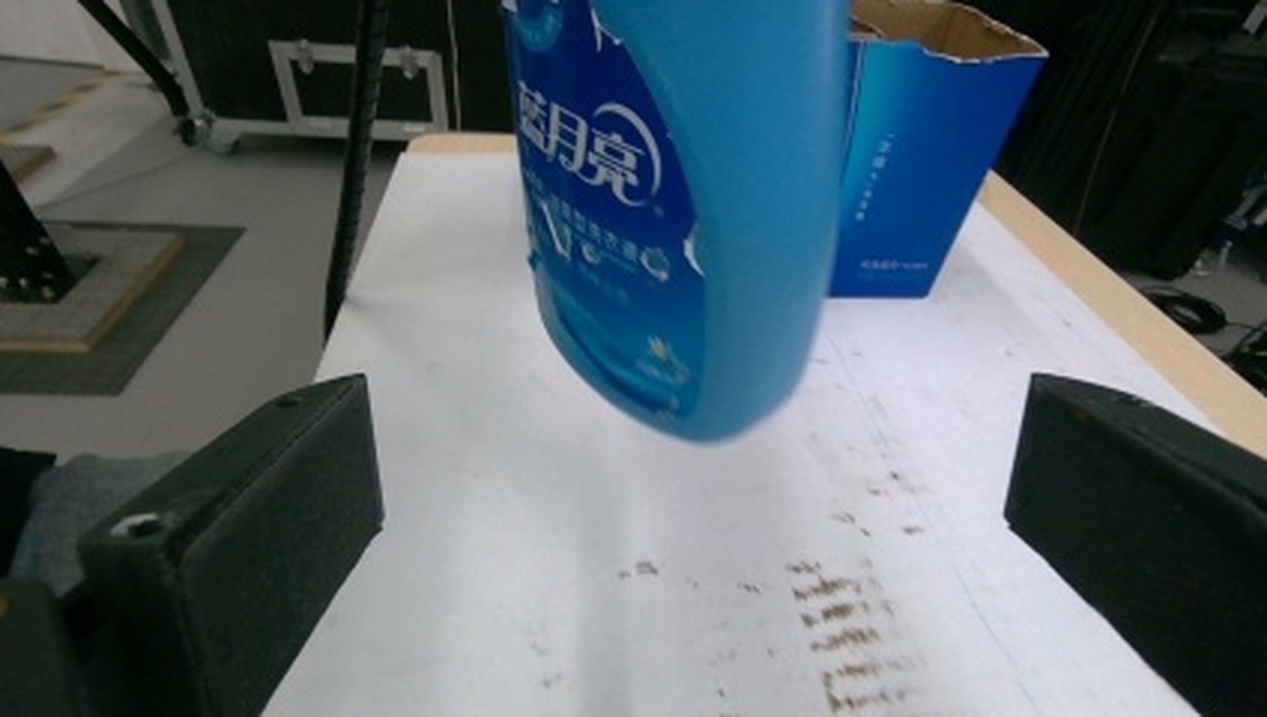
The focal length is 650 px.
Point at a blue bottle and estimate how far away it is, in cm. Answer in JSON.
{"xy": [679, 94], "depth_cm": 9.5}
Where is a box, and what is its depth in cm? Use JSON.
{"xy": [948, 67], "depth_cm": 33.8}
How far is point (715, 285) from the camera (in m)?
0.111
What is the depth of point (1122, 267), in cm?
172.3
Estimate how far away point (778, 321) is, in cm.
11.9
